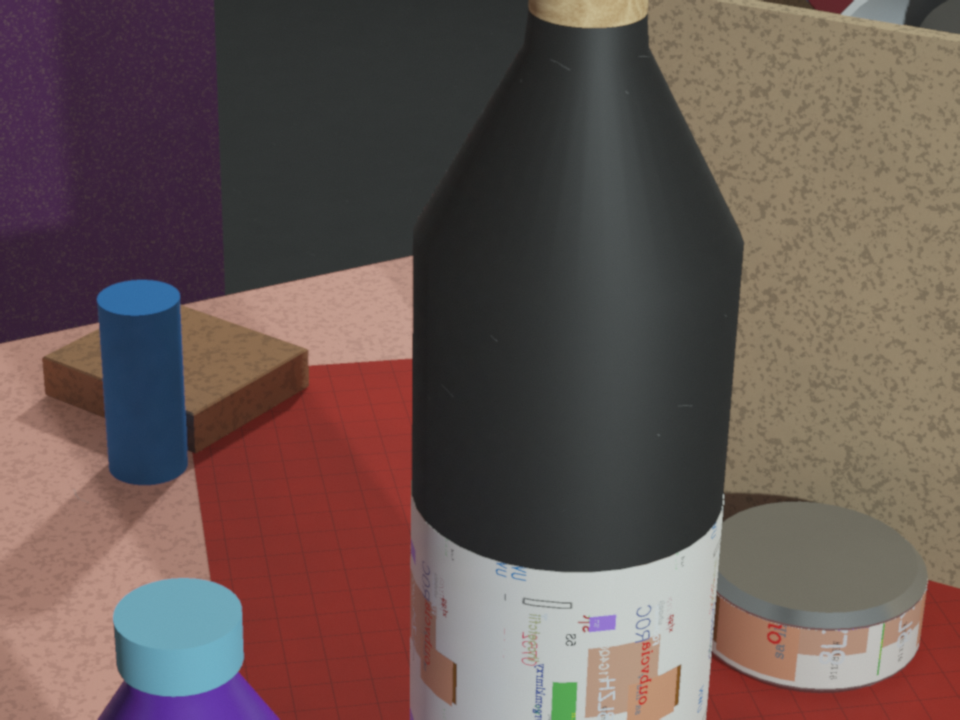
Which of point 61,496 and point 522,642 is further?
point 61,496

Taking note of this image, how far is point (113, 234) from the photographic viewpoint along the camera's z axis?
2125 millimetres

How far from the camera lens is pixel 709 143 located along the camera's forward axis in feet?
2.698

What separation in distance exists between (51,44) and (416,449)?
4.942ft

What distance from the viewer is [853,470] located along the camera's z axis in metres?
0.851

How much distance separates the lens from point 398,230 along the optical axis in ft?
10.538

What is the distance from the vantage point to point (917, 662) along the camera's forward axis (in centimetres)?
80.5

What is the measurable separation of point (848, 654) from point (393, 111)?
2.941 m

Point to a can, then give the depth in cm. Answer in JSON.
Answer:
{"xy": [816, 597], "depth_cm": 77.9}

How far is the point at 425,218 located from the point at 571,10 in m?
0.071

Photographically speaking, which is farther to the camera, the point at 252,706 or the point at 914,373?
the point at 914,373

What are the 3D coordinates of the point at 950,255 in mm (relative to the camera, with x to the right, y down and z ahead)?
(173, -38, 795)

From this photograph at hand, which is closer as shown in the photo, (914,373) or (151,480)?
(914,373)

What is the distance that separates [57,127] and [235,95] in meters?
1.676

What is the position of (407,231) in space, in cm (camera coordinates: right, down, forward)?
(-10.8, -19.1, 320.9)

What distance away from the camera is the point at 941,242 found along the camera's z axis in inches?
31.28

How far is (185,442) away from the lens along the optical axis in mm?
917

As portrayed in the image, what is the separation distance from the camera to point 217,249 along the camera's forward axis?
2.192 m
